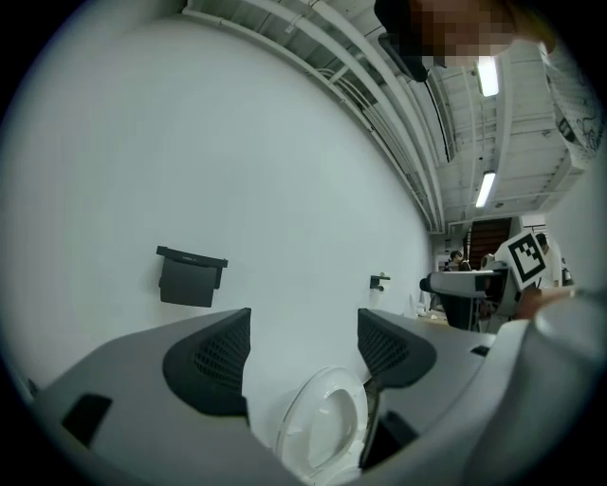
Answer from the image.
what's the real distance pixel 229,351 to pixel 281,227
520 mm
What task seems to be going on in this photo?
A gripper seems to be reaching toward a mock bathroom area, though the exact task isn't clear.
the depth at the black bracket located at 193,277?
285 mm
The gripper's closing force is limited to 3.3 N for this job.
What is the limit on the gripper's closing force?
The closing force is limited to 3.3 N.
Judging from the image, how far is pixel 375,331 from the black bracket located at 193,277?
374 mm
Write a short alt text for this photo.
A wide fisheye view past two gripper jaws shows a white wall with dark fixtures, a white oval seat below and people off to the right.
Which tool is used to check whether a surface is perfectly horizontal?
A spirit level
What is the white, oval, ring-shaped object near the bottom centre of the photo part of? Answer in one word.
Toilet
How far are pixel 413,245 and pixel 366,268 from each other?
1705 mm
